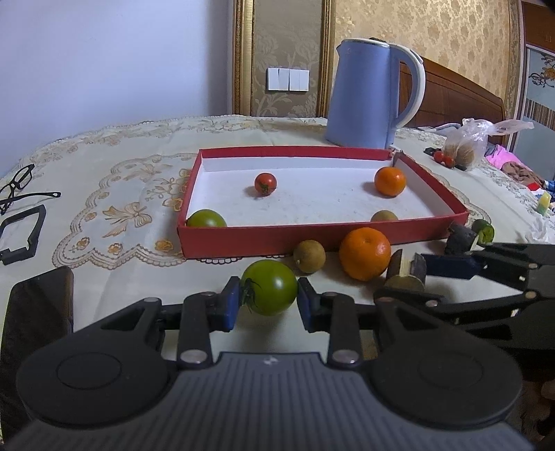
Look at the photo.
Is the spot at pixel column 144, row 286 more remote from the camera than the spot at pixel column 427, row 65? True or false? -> False
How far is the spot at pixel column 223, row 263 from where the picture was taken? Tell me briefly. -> It's about 8.4 inches away.
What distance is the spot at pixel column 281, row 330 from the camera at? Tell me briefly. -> Estimated at 6.4 inches.
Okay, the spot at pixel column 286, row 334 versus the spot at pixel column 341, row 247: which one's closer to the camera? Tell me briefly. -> The spot at pixel column 286, row 334 is nearer the lens.
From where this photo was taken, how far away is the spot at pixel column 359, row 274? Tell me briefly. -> It's about 7.5 inches away.
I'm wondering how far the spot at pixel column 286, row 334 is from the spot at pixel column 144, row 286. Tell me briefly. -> About 4.5 inches apart.
